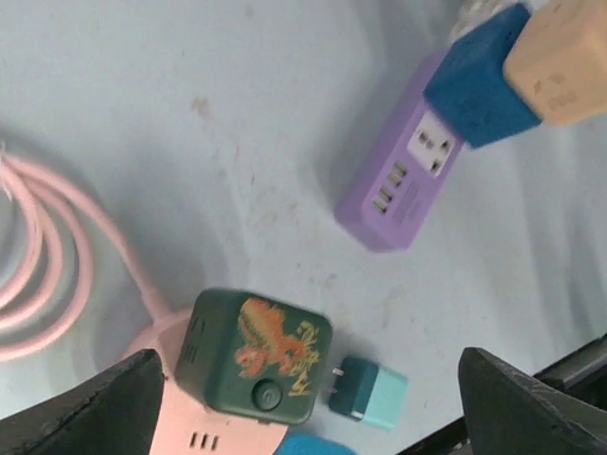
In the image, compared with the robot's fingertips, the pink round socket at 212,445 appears lower.
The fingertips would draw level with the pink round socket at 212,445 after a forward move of 0.042 m.
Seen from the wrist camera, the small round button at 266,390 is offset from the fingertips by 0.021 m to the left.
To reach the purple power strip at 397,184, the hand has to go right.
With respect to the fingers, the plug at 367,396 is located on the right.
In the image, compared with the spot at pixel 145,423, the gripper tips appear higher.
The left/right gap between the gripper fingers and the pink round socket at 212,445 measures 0.057 m to the left.
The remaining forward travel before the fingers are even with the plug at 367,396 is 0.093 m.
